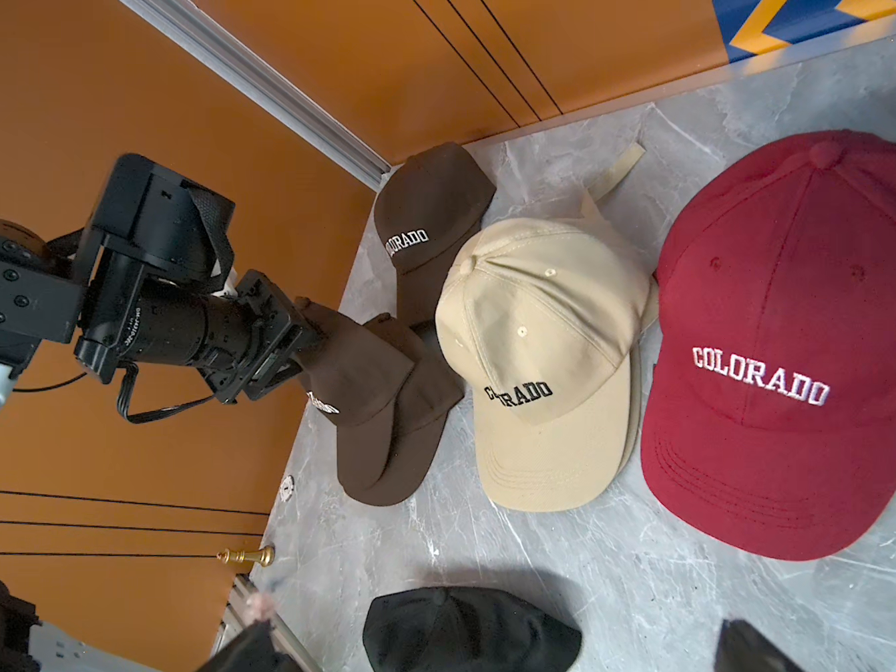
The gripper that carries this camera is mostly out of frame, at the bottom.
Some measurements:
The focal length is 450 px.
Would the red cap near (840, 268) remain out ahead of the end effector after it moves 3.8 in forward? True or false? true
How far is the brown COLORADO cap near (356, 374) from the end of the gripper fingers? 17 in
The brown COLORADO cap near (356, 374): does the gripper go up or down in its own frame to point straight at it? down
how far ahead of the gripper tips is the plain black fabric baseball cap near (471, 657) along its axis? 7 in
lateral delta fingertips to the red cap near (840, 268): right: 7 in
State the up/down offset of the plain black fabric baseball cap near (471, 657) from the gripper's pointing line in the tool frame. down: 10 in
